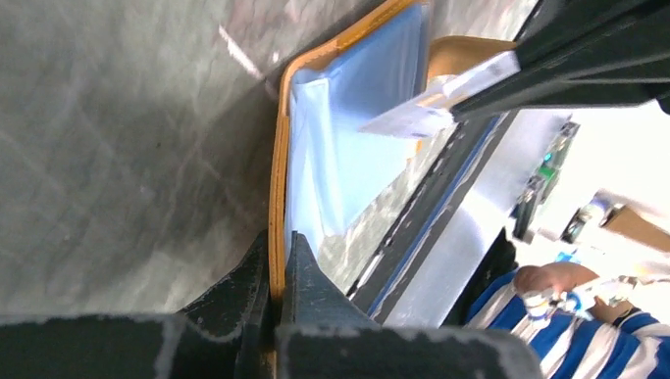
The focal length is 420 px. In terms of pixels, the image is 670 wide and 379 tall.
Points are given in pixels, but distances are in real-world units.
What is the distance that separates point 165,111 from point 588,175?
7.888 feet

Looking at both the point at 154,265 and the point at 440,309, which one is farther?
the point at 440,309

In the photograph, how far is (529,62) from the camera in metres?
0.152

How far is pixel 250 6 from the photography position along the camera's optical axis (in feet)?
0.392

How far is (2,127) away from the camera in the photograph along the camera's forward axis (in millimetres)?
83

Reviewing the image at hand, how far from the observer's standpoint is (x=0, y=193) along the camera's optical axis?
8.8 centimetres

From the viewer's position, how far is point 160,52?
103 millimetres

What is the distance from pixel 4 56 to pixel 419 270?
39.4cm

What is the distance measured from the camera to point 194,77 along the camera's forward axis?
115 millimetres

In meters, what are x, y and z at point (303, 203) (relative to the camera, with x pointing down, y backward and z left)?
(0.005, -0.163, 0.012)

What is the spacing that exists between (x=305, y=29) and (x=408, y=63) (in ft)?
0.200

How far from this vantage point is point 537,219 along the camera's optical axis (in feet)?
3.334

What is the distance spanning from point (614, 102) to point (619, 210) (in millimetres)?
2452

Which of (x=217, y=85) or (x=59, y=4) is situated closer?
(x=59, y=4)

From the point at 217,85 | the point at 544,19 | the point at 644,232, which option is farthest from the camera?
the point at 644,232

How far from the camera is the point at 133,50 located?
0.098 metres

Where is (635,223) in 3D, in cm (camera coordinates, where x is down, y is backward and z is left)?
(17.1, -220.9, -148.9)

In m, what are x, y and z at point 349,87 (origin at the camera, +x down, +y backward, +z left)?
(-0.039, -0.163, -0.005)

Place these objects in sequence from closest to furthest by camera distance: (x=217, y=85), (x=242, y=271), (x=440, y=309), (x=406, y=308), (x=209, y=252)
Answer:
1. (x=242, y=271)
2. (x=217, y=85)
3. (x=209, y=252)
4. (x=406, y=308)
5. (x=440, y=309)

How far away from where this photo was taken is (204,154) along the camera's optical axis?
0.432 feet

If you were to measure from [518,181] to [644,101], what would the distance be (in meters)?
0.534

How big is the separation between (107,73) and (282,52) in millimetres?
59

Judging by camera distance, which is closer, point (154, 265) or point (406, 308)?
point (154, 265)
